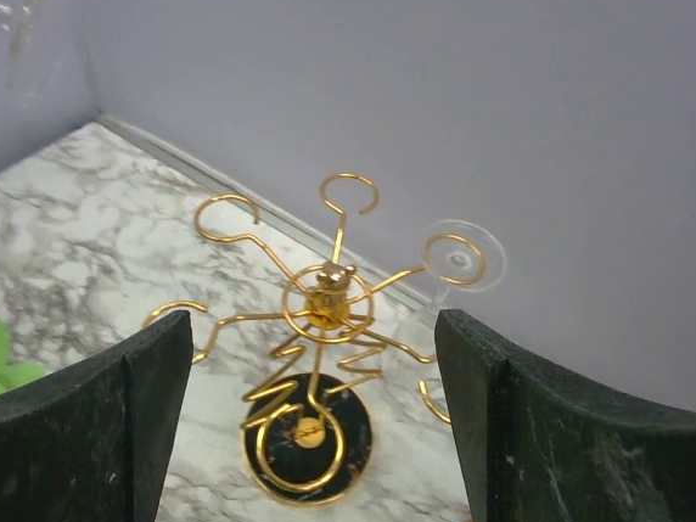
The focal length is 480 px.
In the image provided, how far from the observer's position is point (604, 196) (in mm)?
483

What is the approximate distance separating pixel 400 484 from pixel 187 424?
0.262m

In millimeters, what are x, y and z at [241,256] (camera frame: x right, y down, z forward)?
(-165, -8, 737)

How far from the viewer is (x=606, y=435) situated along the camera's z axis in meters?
0.060

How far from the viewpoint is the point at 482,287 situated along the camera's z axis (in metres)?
0.657

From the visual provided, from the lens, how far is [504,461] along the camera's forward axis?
0.094 metres

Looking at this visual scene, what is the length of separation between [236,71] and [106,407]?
2.149ft

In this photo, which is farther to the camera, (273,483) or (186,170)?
(186,170)

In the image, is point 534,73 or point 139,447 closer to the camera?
point 139,447

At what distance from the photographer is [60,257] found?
2.291 feet

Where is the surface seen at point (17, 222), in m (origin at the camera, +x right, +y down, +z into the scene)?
(-0.517, -0.061, 0.730)

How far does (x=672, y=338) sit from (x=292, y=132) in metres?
0.539

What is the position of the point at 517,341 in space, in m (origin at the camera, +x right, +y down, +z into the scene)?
(0.242, 0.114, 0.688)

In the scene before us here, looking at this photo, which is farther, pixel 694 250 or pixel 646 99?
pixel 694 250

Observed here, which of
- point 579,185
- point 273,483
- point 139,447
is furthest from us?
point 273,483

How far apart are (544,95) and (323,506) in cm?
48.6

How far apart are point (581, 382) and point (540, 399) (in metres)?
0.015

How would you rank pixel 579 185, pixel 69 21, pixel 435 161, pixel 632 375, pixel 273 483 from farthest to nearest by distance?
pixel 69 21 > pixel 632 375 > pixel 435 161 > pixel 273 483 > pixel 579 185

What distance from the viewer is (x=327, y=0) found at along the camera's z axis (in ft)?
1.693

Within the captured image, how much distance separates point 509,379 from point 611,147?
436 millimetres

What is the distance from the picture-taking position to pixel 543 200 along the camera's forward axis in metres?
0.524

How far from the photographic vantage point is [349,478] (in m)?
0.535

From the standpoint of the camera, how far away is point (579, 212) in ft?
1.669
